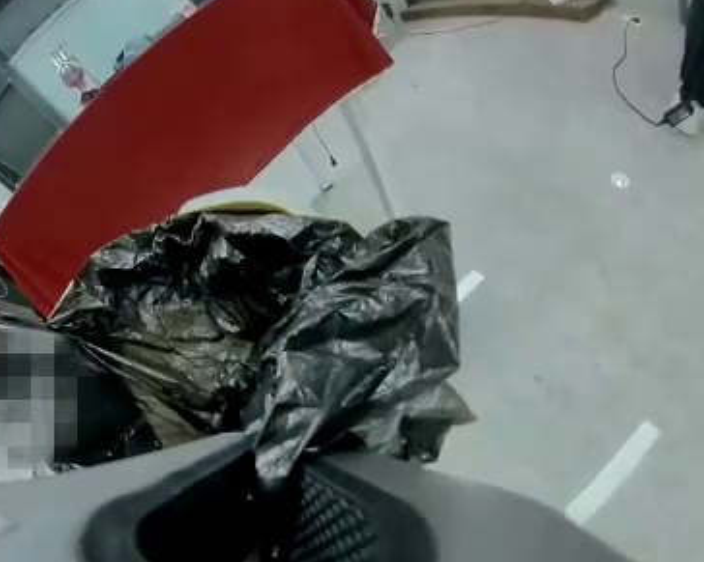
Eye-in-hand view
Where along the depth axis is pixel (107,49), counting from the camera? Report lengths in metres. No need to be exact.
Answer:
1.69
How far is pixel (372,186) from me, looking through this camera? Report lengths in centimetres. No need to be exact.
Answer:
119
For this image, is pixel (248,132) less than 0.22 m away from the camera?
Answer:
No.
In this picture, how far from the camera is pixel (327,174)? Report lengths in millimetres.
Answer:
1275
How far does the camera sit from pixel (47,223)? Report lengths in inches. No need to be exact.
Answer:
13
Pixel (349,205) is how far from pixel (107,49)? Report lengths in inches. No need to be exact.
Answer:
116
